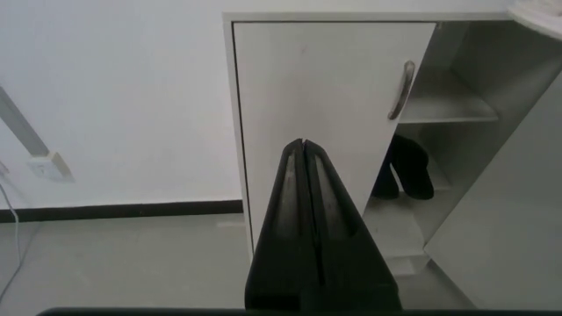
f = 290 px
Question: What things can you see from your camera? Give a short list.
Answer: cabinet, shelves, dark shoes or slippers, wall socket, cable, gripper

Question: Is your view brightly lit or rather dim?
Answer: rather dim

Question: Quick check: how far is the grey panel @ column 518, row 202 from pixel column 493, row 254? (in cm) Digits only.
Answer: 16.1

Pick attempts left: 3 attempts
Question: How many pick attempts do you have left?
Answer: 3 attempts

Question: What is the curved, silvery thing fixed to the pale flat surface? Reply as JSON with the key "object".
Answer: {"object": "door handle"}

